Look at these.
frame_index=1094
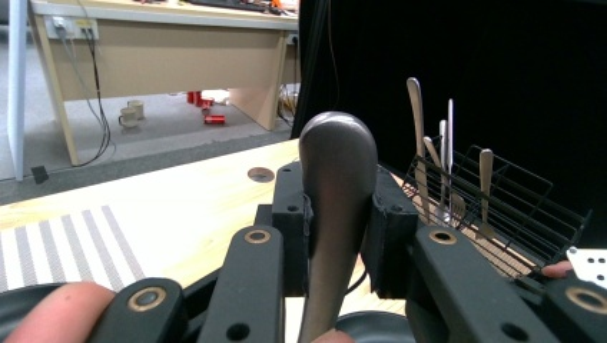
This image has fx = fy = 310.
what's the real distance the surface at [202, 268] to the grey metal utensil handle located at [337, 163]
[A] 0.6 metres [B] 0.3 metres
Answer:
[B] 0.3 metres
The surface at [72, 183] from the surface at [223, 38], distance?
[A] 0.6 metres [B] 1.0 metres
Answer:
[B] 1.0 metres
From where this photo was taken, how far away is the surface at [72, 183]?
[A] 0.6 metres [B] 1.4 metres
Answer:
[B] 1.4 metres
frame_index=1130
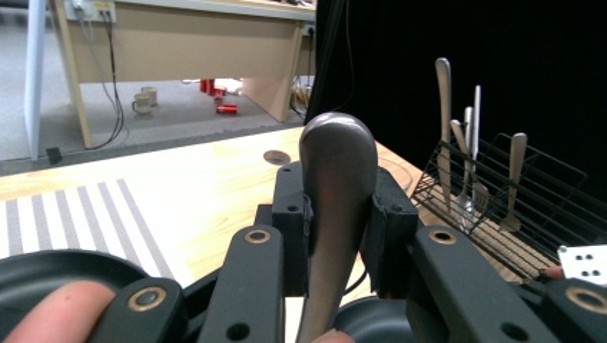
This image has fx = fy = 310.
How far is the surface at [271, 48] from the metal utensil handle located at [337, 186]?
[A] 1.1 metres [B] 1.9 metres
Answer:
[B] 1.9 metres
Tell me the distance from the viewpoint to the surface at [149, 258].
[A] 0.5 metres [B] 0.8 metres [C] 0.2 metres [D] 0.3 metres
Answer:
[D] 0.3 metres
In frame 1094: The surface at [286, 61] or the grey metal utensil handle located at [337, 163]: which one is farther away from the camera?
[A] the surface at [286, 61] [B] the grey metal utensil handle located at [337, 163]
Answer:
[A] the surface at [286, 61]
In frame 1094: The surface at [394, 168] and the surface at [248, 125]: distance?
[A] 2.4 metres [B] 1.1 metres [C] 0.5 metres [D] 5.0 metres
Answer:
[B] 1.1 metres
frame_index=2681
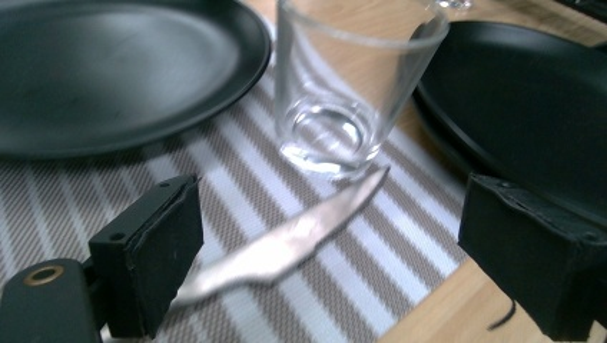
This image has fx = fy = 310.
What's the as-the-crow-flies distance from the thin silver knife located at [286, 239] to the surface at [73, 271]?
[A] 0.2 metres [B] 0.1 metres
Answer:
[B] 0.1 metres
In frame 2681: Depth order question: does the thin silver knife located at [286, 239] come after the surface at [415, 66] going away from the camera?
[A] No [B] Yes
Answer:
[B] Yes
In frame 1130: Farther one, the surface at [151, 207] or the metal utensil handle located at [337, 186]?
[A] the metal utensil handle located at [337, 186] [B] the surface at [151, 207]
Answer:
[B] the surface at [151, 207]
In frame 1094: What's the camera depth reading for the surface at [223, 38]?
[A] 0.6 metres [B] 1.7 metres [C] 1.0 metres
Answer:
[B] 1.7 metres
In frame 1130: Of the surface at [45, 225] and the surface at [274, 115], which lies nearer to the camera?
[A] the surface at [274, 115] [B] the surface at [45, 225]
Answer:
[B] the surface at [45, 225]
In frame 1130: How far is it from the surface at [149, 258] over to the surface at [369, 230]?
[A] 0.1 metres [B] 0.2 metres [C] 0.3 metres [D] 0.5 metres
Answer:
[C] 0.3 metres
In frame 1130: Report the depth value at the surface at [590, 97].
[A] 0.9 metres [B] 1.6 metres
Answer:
[A] 0.9 metres
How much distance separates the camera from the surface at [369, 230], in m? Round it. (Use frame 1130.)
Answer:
0.1 metres
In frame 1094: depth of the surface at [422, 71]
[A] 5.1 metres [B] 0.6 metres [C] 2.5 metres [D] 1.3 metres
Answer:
[D] 1.3 metres
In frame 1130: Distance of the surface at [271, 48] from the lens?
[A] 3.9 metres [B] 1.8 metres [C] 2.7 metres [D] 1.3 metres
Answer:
[B] 1.8 metres
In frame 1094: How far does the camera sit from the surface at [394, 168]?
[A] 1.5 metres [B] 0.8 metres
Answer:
[A] 1.5 metres
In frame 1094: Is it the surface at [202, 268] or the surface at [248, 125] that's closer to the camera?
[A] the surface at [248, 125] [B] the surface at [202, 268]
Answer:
[B] the surface at [202, 268]
